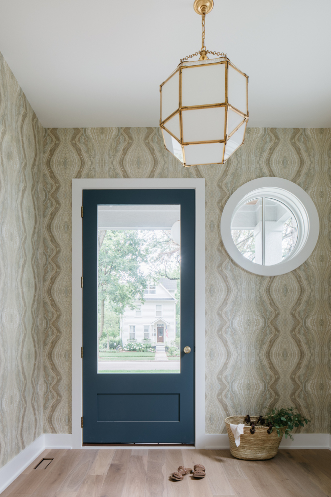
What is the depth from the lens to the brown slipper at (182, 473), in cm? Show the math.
Edge pixels: (174, 480), (189, 467)
Physical span parallel to the image plane ≈ 13.2 cm
Span in the image = sqrt((189 - 174)^2 + (480 - 467)^2) = 20 px
Focal length ≈ 370 px
Depth = focal length * physical span / span in the image = 370 * 13.2 / 20 = 244.2 cm
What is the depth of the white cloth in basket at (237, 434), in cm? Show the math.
Edge pixels: (237, 424), (237, 447)
Physical span parallel to the image plane ≈ 16.4 cm
Span in the image = 447 - 424 = 23 px
Depth = focal length * physical span / span in the image = 370 * 16.4 / 23 = 263.8 cm
